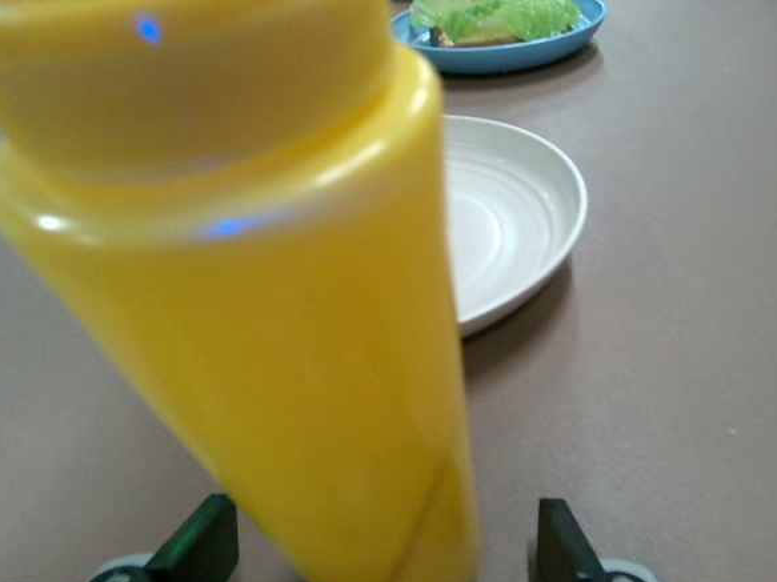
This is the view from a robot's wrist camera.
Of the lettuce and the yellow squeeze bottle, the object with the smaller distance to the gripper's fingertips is the yellow squeeze bottle.
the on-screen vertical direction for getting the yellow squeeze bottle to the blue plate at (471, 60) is up
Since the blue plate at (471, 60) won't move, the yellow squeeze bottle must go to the right in the image to meet it.
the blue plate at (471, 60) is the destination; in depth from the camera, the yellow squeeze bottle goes farther
